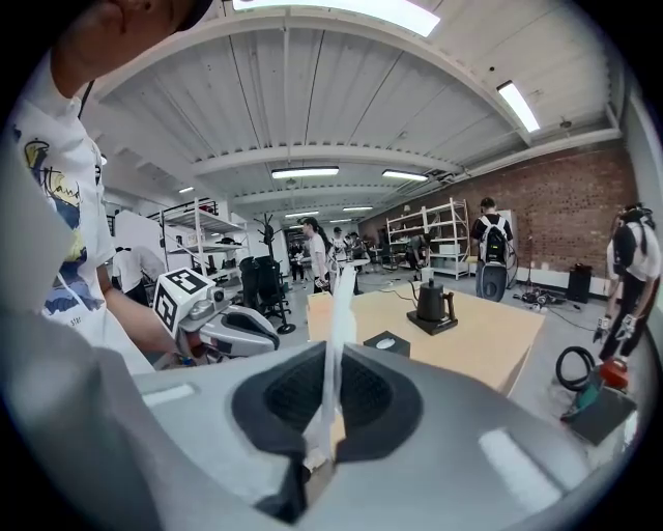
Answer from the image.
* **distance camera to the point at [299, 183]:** 3.476 m
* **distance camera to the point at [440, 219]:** 3.649 m
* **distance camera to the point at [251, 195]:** 3.593 m
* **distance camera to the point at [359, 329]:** 0.686 m
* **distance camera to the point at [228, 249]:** 2.606 m
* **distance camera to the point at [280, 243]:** 4.932 m
